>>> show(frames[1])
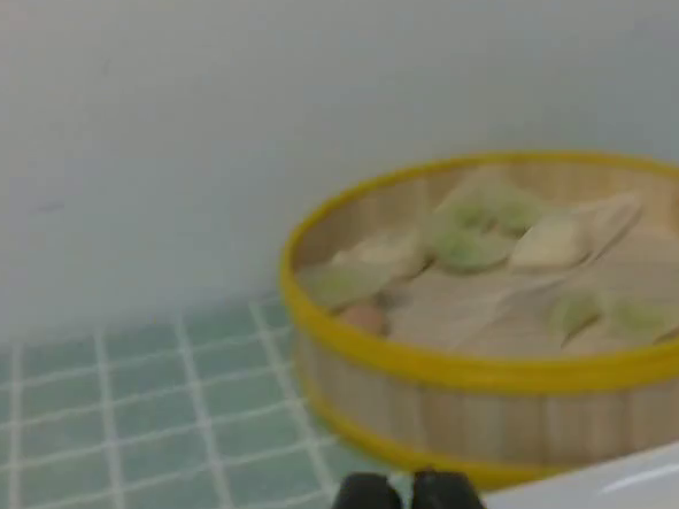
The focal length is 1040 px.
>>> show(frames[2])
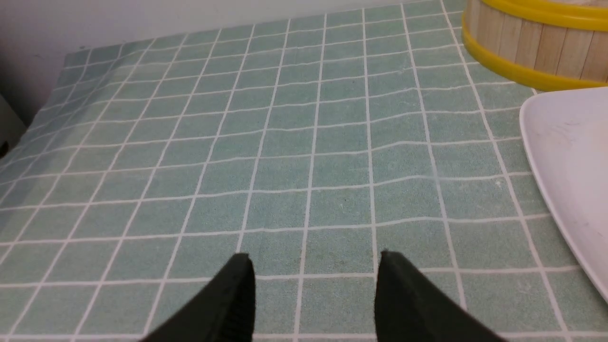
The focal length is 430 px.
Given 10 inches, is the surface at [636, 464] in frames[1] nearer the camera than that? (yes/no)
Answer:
No
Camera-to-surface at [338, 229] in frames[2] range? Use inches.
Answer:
Close to 11.4 inches.
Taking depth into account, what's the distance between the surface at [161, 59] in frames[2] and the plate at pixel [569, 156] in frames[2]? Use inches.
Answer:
Around 17.4 inches.
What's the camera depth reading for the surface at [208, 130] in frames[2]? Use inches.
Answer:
I'd say 15.7 inches.
